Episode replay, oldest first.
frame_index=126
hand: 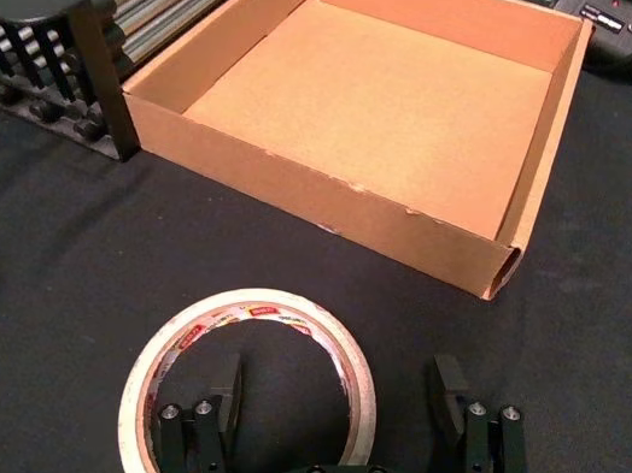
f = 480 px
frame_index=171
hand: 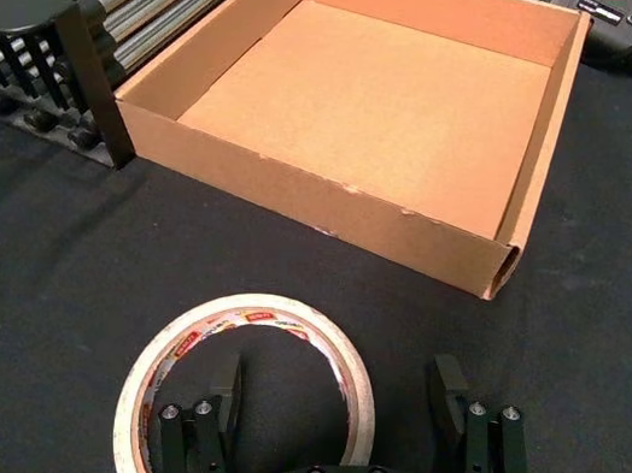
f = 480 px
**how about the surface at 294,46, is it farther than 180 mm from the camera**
Yes.

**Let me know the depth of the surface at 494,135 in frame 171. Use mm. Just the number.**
268

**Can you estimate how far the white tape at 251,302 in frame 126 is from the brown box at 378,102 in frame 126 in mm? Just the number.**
156

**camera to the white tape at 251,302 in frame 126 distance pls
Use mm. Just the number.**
198

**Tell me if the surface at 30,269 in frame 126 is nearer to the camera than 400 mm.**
Yes.

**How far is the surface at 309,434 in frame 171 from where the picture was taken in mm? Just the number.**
174

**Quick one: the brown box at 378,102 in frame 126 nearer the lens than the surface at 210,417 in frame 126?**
No.

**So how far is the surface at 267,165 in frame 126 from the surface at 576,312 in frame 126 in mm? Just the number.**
152

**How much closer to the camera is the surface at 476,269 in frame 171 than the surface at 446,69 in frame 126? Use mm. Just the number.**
118

